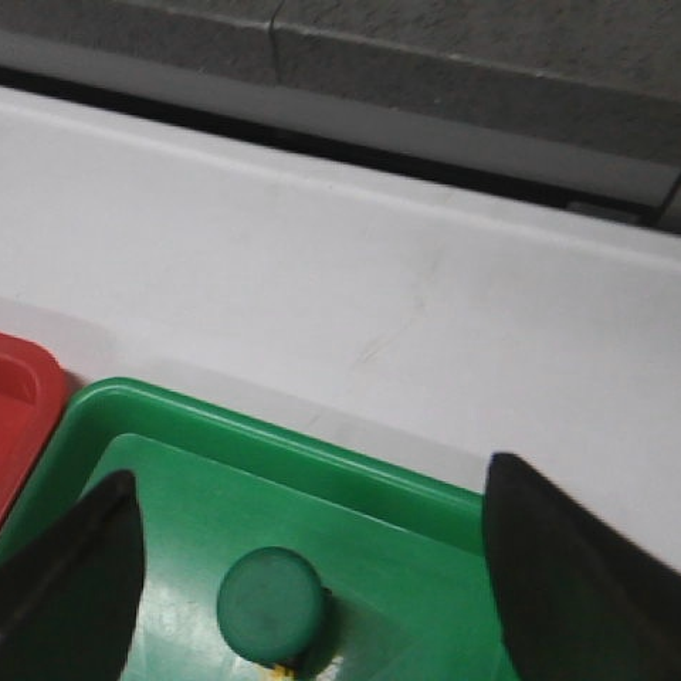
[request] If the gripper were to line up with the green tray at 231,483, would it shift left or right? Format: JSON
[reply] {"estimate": "left"}
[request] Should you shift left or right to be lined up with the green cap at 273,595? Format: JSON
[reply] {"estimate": "left"}
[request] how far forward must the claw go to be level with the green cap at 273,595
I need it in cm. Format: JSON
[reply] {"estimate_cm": 10.0}
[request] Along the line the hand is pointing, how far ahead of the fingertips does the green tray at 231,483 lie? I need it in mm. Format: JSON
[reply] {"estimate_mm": 199}
